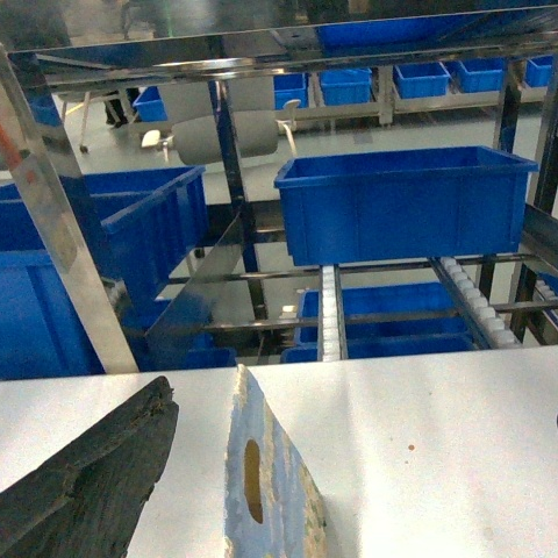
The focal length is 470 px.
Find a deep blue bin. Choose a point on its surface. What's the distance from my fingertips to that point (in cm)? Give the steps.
Where the fingertips would meet: pixel (366, 391), depth ≈ 10.1 cm
Deep blue bin: pixel (449, 200), depth ≈ 84.1 cm
Forward = object depth - fingertip depth = 84.1 - 10.1 = 74.0 cm
Right of the fingertips ≈ 21.7 cm
Down from the fingertips ≈ -17.9 cm
Distance = √(forward² + right² + down²) = √(74.0² + 21.7² + (-17.9)²) = 79.2 cm
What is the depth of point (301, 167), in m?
1.078
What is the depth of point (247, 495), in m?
0.216
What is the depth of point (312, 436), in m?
0.411
